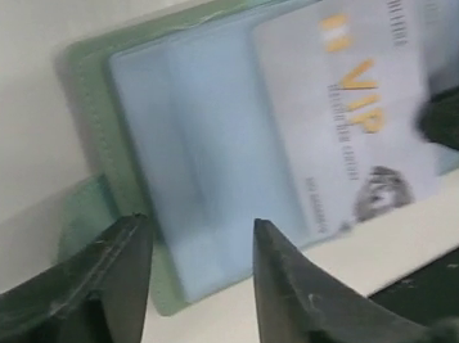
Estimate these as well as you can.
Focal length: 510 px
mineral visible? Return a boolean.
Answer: False
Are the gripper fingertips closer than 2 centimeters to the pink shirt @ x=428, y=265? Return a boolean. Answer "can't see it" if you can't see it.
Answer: can't see it
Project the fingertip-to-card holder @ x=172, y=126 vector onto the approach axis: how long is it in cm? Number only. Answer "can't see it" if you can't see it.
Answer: 3.1
